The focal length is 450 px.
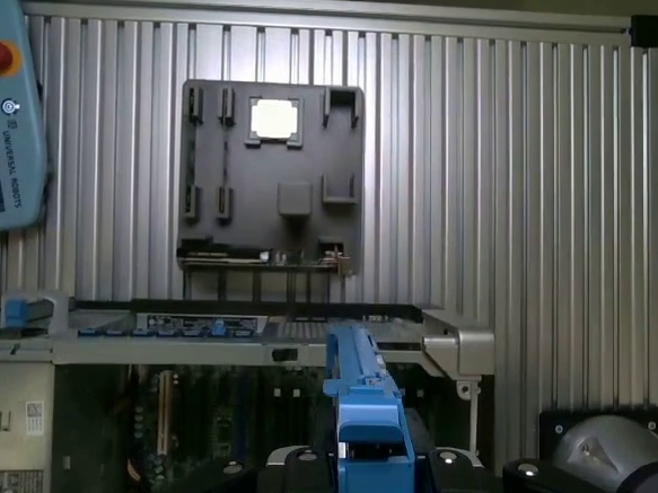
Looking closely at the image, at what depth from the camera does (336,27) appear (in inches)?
20.47

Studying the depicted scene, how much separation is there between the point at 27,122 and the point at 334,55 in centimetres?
33.8

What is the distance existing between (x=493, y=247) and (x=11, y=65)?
1.834ft

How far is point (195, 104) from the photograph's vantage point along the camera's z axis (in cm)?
47.3

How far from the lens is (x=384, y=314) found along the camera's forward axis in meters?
0.492

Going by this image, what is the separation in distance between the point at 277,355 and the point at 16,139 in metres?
0.364

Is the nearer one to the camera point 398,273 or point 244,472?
point 244,472

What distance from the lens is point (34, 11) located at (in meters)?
0.495

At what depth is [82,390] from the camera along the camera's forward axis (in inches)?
14.73

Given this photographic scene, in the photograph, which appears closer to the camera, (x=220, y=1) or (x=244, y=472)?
(x=244, y=472)

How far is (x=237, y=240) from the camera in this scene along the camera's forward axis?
494 millimetres

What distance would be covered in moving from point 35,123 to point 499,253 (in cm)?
53.1

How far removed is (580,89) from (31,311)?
2.065 ft

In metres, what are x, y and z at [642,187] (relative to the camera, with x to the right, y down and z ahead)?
(0.390, -0.073, 0.544)

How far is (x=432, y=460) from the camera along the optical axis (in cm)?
9.6

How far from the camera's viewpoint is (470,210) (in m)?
0.525

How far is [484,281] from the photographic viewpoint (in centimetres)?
52.6

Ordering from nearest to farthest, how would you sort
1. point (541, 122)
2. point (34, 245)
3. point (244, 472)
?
point (244, 472)
point (34, 245)
point (541, 122)

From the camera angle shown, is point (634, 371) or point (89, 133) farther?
point (634, 371)

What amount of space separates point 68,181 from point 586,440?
2.160 feet

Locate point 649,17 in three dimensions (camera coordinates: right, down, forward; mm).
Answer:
(399, -285, 547)

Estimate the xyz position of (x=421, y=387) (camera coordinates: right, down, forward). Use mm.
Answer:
(102, 155, 486)

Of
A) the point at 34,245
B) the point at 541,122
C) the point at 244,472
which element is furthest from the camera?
the point at 541,122
